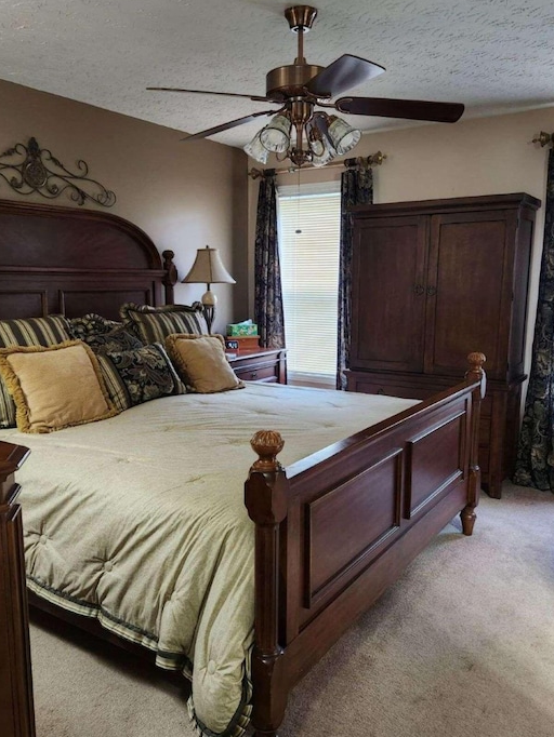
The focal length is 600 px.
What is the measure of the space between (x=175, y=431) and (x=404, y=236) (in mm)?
2332

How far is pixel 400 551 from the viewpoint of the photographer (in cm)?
260

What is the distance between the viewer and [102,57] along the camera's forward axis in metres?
3.07

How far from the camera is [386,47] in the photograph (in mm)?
3043

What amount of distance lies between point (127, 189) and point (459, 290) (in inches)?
93.1

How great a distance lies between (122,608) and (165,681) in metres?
0.38

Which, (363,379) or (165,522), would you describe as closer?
(165,522)

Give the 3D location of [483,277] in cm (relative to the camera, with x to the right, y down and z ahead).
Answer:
(133, -59, 393)

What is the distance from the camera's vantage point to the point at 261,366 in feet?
15.2

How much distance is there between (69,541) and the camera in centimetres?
215

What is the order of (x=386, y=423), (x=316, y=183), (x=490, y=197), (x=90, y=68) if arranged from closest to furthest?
(x=386, y=423) < (x=90, y=68) < (x=490, y=197) < (x=316, y=183)

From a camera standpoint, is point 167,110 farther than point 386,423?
Yes

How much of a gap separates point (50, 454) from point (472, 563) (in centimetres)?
214

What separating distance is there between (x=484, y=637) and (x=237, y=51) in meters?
2.94

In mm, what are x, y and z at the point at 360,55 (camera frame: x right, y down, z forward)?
(431, -1611, 3148)

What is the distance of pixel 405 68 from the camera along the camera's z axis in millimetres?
3377

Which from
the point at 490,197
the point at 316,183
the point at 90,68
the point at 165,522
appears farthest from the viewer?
the point at 316,183

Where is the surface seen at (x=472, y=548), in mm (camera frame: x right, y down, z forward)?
(1057, 977, 3271)

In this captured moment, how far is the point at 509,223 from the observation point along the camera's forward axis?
3.81 m

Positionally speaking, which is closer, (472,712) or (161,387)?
(472,712)

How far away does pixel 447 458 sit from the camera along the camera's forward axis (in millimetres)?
3096

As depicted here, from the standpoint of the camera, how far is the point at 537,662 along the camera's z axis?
2310 mm

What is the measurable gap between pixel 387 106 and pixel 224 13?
84 centimetres
